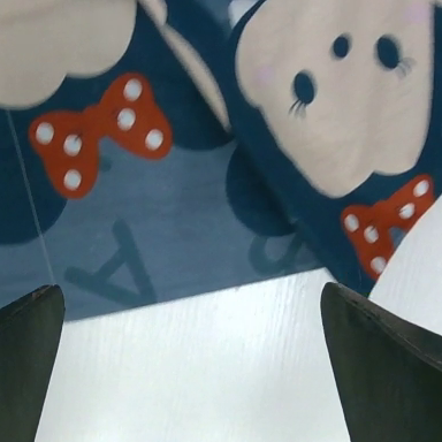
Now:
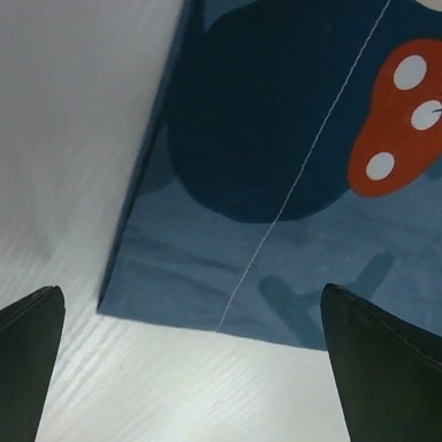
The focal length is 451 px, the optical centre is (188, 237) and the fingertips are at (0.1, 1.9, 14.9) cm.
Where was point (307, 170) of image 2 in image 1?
[35, 200]
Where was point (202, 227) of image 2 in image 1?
[4, 256]
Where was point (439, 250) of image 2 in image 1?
[152, 205]
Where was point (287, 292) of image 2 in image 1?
[86, 274]
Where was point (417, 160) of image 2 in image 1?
[89, 166]
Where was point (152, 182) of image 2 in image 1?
out of view
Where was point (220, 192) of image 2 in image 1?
out of view
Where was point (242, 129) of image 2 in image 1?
out of view
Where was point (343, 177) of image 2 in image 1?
[57, 194]
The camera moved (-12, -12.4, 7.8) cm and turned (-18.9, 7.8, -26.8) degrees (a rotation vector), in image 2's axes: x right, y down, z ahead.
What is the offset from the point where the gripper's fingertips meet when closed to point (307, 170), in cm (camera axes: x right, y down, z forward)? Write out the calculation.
In image 1: (35, 200)
Lens distortion: small
Corrected for the turn = (35, 200) rotated by (18.9, -7.8, 26.8) degrees = (20, -58)
Shift in x = 20 − 307 = -287 px
Pixels from centre = 20 − 188 = -168 px
Depth = (focal length × move right − pixels from centre × move ahead) / shift = (451 × (-12) − (-168) × 7.8) / (-287) = (-5412 − (-1310.4)) / (-287) = -4101.6 / (-287) = 14.3 cm
Right of the camera = (x − centre x) × depth / focal length = (307 − 188) × 14.3 / 451 = 3.8 cm
Down from the camera = (y − centre y) × depth / focal length = (170 − 237) × 14.3 / 451 = -2.1 cm
Offset = (right, down, depth) − fingertips = (3.8, -2.1, 14.3) − (0.1, 1.9, 14.9) = (3.7, -4.0, -0.6) cm
Between the fingers? no
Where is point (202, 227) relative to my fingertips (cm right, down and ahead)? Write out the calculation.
In image 1: (4, 256)
Lens distortion: small
Corrected for the turn = (4, 256) rotated by (18.9, -7.8, 26.8) degrees = (-38, -12)
Shift in x = -38 − 202 = -240 px
Pixels from centre = -38 − 188 = -226 px
Depth = (focal length × move right − pixels from centre × move ahead) / shift = (451 × (-12) − (-226) × 7.8) / (-240) = (-5412 − (-1762.8)) / (-240) = -3649.2 / (-240) = 15.2 cm
Right of the camera = (x − centre x) × depth / focal length = (202 − 188) × 15.2 / 451 = 0.5 cm
Down from the camera = (y − centre y) × depth / focal length = (227 − 237) × 15.2 / 451 = -0.3 cm
Offset = (right, down, depth) − fingertips = (0.5, -0.3, 15.2) − (0.1, 1.9, 14.9) = (0.4, -2.2, 0.3) cm
Between the fingers? no
